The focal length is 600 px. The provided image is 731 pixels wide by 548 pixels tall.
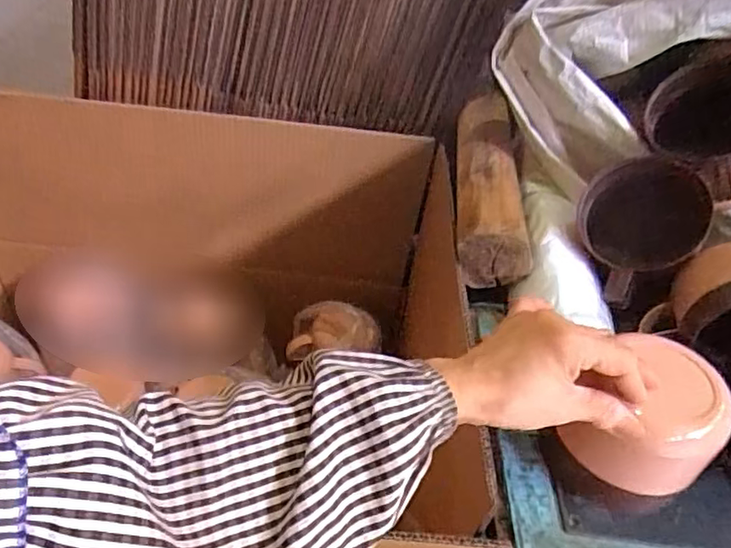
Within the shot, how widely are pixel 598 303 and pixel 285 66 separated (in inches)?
19.77

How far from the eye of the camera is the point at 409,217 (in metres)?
0.857

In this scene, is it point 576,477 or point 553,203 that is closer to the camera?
point 576,477

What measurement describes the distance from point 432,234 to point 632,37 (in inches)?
12.71

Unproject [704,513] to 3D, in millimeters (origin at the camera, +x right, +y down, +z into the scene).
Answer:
(246, 176, 453)

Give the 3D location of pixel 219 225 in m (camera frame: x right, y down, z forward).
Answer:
(-0.226, -0.073, 0.900)

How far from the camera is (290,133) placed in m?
0.783

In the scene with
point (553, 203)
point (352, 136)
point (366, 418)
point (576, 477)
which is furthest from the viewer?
point (352, 136)

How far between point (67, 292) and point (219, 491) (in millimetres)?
752

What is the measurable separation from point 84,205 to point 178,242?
0.488ft

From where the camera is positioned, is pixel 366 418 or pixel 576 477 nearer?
pixel 366 418

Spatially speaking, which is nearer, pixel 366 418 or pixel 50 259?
pixel 366 418

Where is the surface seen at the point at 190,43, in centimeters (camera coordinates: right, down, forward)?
(-25.1, -32.5, 84.5)

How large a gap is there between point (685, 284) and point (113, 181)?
2.383 ft

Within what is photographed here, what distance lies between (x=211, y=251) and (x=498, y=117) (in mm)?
467

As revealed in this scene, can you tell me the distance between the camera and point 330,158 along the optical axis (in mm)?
807

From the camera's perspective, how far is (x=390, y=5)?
74.3 cm

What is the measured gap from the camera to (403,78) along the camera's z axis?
2.624 ft

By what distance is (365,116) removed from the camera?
83.0 cm

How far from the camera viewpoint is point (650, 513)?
45.3 cm

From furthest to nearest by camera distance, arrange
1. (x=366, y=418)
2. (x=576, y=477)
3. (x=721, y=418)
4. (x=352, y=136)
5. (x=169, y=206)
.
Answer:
(x=169, y=206)
(x=352, y=136)
(x=576, y=477)
(x=721, y=418)
(x=366, y=418)

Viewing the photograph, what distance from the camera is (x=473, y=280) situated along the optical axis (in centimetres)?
60.4

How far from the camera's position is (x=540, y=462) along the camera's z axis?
47.8 cm
